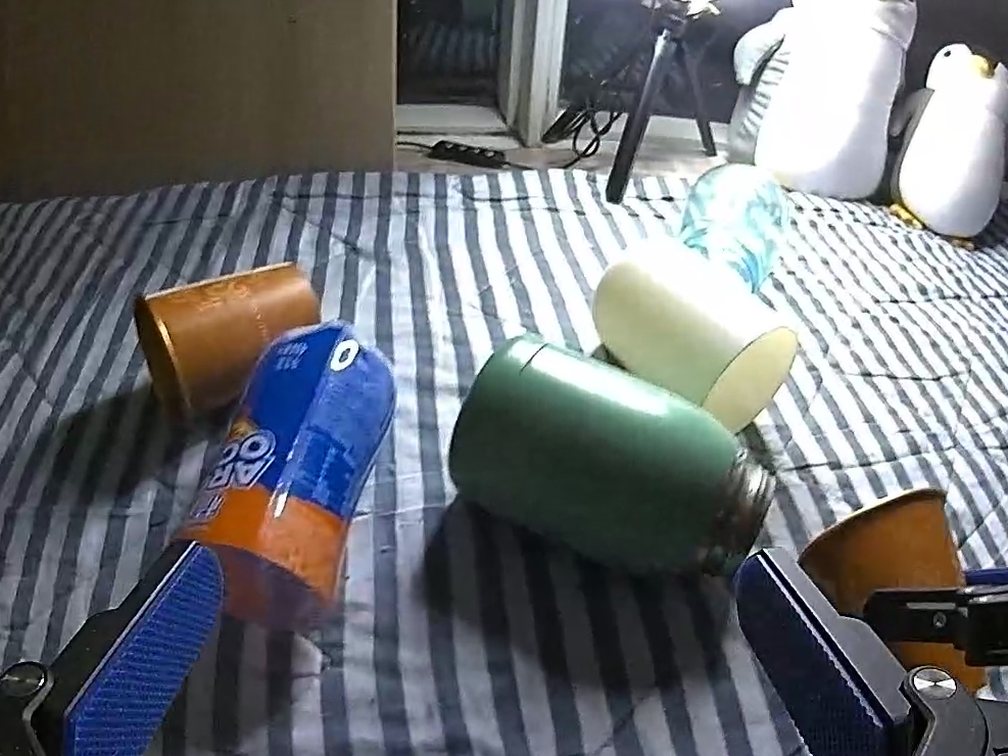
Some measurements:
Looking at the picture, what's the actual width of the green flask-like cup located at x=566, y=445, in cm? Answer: roughly 7.2 cm
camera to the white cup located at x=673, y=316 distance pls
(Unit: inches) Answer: About 11.7 in.
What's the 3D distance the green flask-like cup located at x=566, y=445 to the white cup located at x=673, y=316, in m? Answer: Roughly 0.106 m.
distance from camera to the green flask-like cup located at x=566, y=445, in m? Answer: 0.231 m from the camera.
